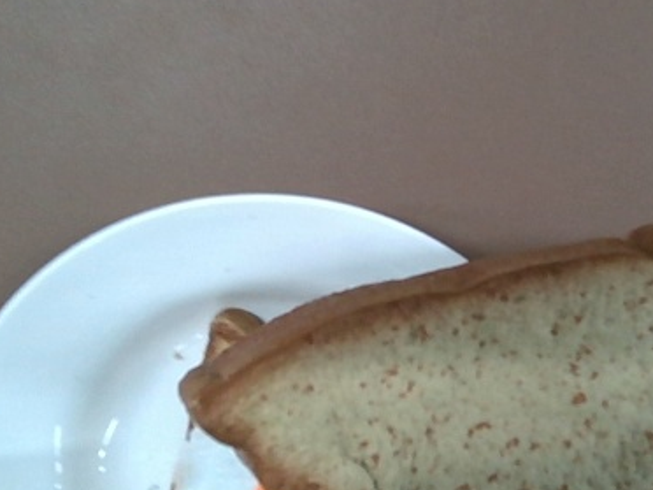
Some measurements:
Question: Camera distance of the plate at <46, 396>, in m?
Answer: It's about 0.246 metres away.

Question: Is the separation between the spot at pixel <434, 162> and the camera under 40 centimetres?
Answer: yep

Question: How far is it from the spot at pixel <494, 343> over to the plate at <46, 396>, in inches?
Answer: It's about 6.6 inches.

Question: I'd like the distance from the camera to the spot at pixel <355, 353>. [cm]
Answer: About 14.3 centimetres.

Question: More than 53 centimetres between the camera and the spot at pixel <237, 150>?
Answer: nope

